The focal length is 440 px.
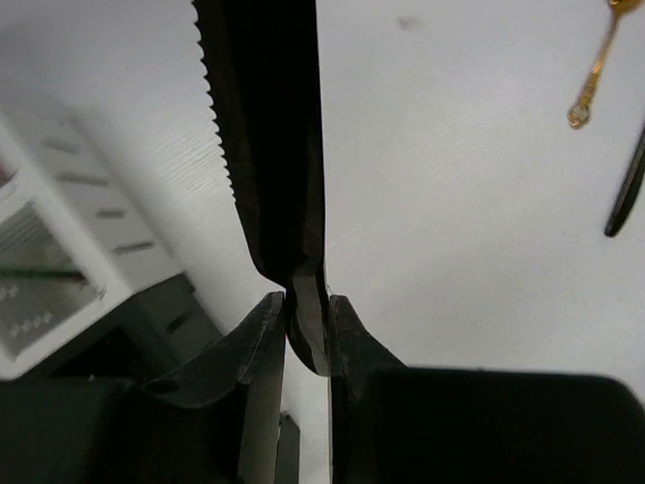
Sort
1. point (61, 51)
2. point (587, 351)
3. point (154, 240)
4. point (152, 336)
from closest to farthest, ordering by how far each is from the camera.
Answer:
point (152, 336) → point (154, 240) → point (61, 51) → point (587, 351)

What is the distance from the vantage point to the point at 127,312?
28.5 cm

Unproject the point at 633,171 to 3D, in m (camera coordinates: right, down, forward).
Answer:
(0.299, -0.068, 0.424)

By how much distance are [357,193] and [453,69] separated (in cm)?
14.6

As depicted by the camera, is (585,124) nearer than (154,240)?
No

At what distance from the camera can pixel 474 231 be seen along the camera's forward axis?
0.423 m

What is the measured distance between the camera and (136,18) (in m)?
0.404

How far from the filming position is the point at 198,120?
0.410 m

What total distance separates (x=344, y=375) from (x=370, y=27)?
40.1 cm

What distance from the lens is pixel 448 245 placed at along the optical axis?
42.3 centimetres

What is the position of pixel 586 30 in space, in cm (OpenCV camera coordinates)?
(24.8, -19.9, 41.8)

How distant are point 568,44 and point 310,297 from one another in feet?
1.379

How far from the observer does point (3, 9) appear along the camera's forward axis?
0.399m

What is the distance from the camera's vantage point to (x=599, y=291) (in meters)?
0.430

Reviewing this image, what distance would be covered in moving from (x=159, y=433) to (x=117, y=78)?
433 mm

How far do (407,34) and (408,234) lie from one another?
7.26 inches

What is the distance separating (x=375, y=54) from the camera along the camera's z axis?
0.413 meters

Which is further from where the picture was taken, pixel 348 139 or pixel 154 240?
pixel 348 139

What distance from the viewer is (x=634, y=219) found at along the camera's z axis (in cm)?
42.8

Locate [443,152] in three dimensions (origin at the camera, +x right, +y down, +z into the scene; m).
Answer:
(0.114, -0.084, 0.419)

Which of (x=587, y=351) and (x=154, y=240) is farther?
(x=587, y=351)

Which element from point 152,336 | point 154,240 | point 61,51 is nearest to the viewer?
point 152,336

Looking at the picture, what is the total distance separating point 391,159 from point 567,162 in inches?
6.67
